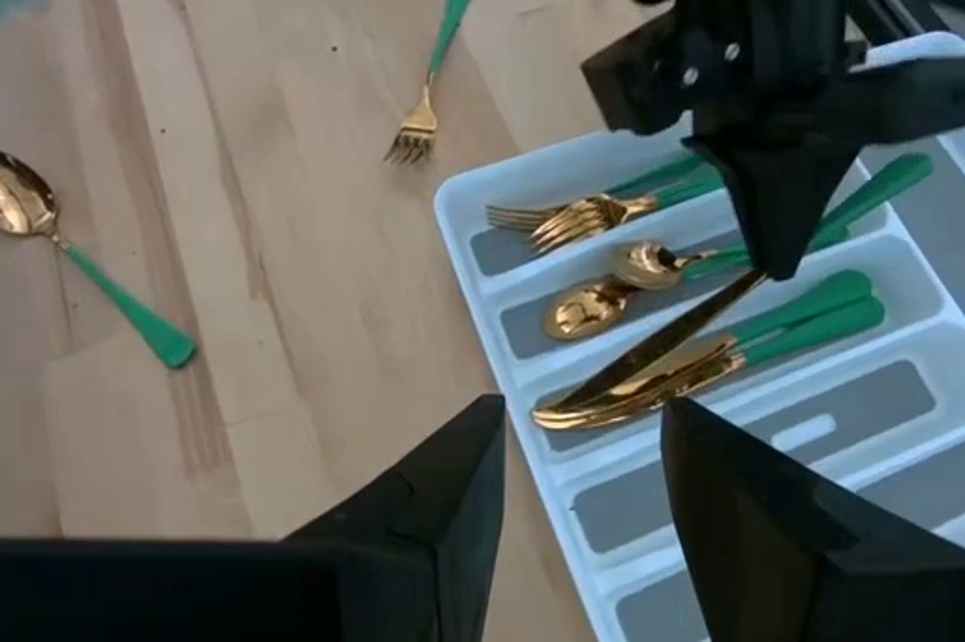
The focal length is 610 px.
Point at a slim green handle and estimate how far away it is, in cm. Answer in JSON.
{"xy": [845, 288], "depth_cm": 38.1}
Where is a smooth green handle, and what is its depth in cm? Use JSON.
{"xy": [169, 342], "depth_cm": 36.5}
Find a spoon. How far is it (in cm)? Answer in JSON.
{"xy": [2, 186], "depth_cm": 38.0}
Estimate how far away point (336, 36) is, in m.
0.458
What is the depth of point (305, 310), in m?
0.378
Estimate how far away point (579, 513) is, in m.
0.337
